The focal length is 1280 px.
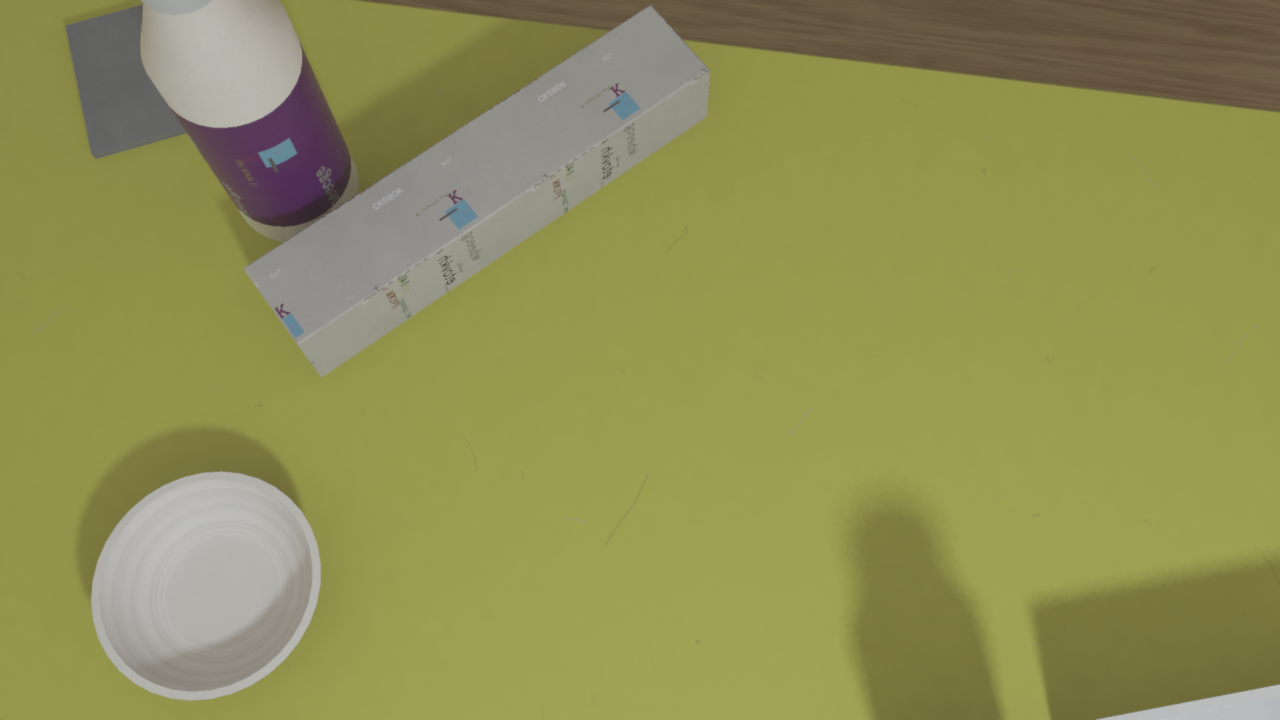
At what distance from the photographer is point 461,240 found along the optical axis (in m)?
0.50

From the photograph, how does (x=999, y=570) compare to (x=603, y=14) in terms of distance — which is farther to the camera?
(x=603, y=14)

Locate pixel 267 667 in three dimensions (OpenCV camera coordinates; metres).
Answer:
(-0.134, 0.110, 0.458)

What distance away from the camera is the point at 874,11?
5.341 feet

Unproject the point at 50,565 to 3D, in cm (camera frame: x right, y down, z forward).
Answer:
(-22.9, 8.0, 49.5)

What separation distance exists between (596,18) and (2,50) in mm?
1118

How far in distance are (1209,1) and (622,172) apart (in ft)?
4.46

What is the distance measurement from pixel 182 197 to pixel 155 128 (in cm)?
3.5

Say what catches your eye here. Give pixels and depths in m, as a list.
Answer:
- bowl (206, 585): 0.488 m

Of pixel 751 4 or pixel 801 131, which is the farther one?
pixel 751 4

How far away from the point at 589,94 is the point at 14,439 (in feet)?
0.89

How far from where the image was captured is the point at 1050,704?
0.47 m

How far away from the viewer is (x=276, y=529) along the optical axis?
490mm

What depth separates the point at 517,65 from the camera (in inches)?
22.46

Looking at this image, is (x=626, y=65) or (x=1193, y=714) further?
(x=626, y=65)

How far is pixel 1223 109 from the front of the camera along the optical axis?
0.56 meters

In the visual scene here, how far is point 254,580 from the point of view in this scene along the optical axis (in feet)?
1.60

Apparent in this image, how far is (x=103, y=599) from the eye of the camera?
0.47 m
